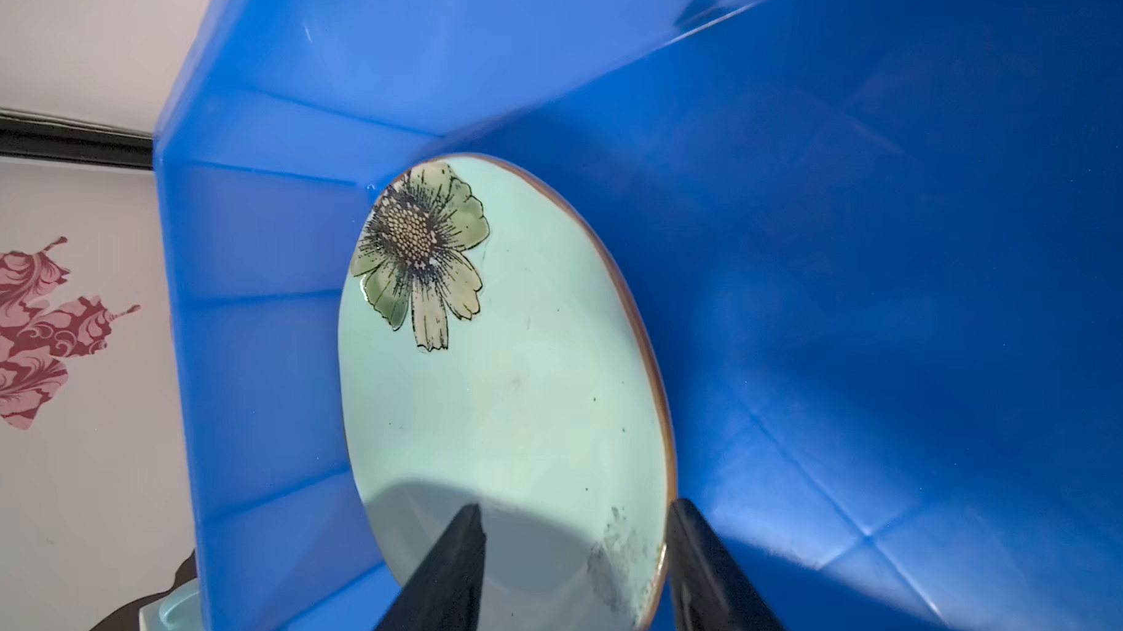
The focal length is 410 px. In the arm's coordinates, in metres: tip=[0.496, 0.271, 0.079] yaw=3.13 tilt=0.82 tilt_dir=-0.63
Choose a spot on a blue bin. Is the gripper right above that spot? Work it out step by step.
Blue bin: pixel (858, 138)
Spot straight below the gripper: (651, 469)
Error right in the picture ≈ 0.048 m
Error up in the picture ≈ 0.085 m
Picture right, in the arm's axes = (cos(yaw), sin(yaw)) = (cos(3.13), sin(3.13)) = (-1.000, 0.012)
Picture up, in the arm's axes = (-sin(yaw), cos(yaw)) = (-0.012, -1.000)
Move = error right · picture right + error up · picture up = 0.048 · (-1.000, 0.012) + 0.085 · (-0.012, -1.000) = (-0.049, -0.084) m
New position = tip + move = (0.496, 0.271) + (-0.049, -0.084) = (0.447, 0.187) m
Distance to move = √((-0.049)² + (-0.084)²) = 0.097 m
Lined up (within 0.02 m)? 0.097 ≥ 0.02, so no
